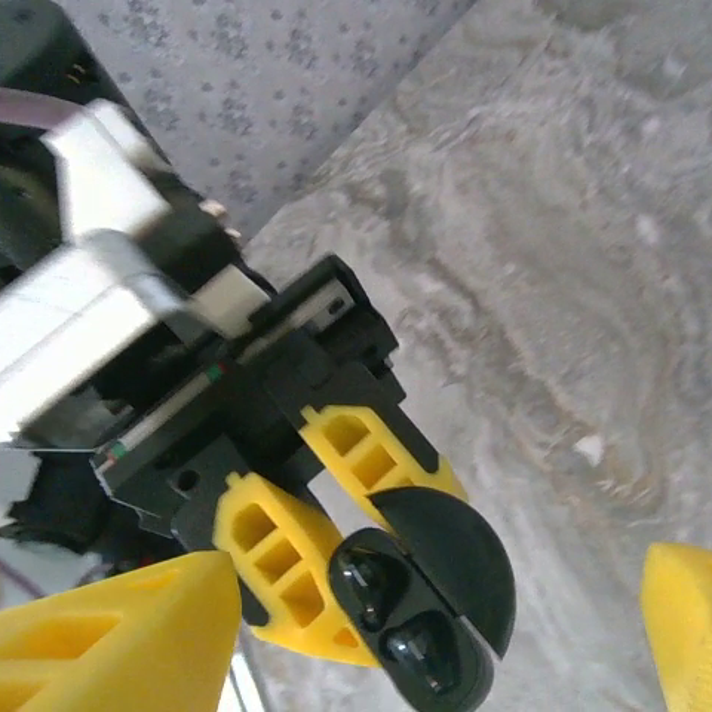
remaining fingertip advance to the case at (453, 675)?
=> 1.5 cm.
